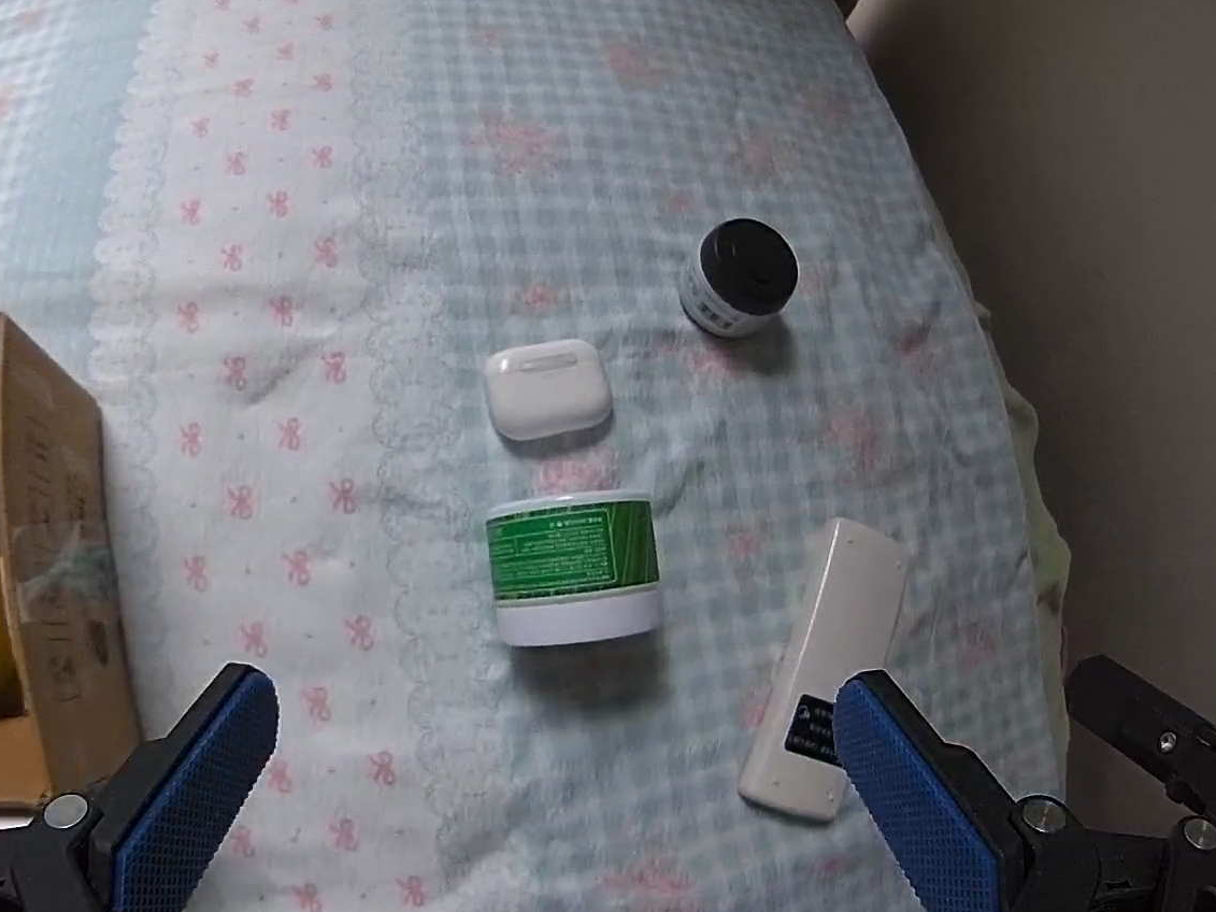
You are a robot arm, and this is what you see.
[request] The white remote and the green-labelled white jar at (x=576, y=570): which of them is farther from the lens? Answer in a sentence.
[reply] Seen from the camera, of the white remote and the green-labelled white jar at (x=576, y=570) the further one is the white remote.
[request] What does the white earbud case measure across? Use inches. Tell me briefly.
[reply] Width-wise, the white earbud case comes in at 2.4 in.
[request] Which is the more distant of the bedspread and the cardboard box? Answer in a sentence.
[reply] Ranking the bedspread and the cardboard box by depth, the farther comes out as the bedspread.
